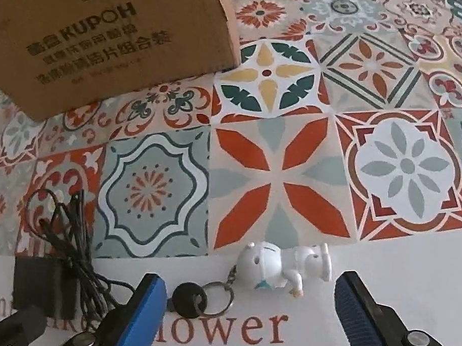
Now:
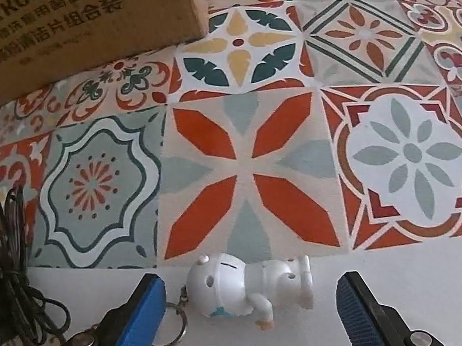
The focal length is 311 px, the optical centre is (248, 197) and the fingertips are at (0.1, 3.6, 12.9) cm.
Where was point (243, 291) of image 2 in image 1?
[280, 268]
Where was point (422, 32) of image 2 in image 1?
[420, 62]
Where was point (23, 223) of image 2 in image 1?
[85, 221]
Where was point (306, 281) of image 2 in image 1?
[326, 261]
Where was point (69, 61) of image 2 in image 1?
[118, 82]
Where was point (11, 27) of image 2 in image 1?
[68, 51]
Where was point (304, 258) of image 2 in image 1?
[323, 244]
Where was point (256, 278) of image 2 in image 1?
[290, 258]
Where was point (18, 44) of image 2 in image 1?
[74, 65]
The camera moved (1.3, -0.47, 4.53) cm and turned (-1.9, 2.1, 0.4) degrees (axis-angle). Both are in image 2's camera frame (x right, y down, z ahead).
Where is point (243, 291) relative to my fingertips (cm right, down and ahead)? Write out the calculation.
Match in image 1: (280, 268)
Lens distortion: small
Without the rotation = (280, 268) rotated by (1.9, -2.1, -0.4) degrees = (269, 257)
Parallax in y = 257 - 291 = -34 px
Pixels from centre = 257 - 197 = 60 px
Depth = (focal length * move down - pixels from centre * move ahead) / parallax = (311 * (-0.47) - 60 * 4.53) / (-34) = (-146.17 - 271.8) / (-34) = -417.97 / (-34) = 12.3 cm
Right of the camera = (x - centre x) * depth / focal length = (243 - 248) * 12.3 / 311 = -0.2 cm
Down from the camera = (y - centre y) * depth / focal length = (291 - 197) * 12.3 / 311 = 3.7 cm
Offset = (right, down, depth) - fingertips = (-0.2, 3.7, 12.3) - (0.1, 3.6, 12.9) = (-0.3, 0.1, -0.6) cm
Between the fingers? yes
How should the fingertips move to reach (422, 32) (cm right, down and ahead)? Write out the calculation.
Match in image 1: (420, 62)
Lens distortion: too large to triangulate
Estimated depth ~ 18.5 cm
Right of the camera ~ 13.2 cm
Down from the camera ~ -12.5 cm
Offset = (right, down, depth) - fingertips = (13.2, -12.5, 18.5) - (0.1, 3.6, 12.9) = (13.1, -16.1, 5.6) cm
Between the fingers? no
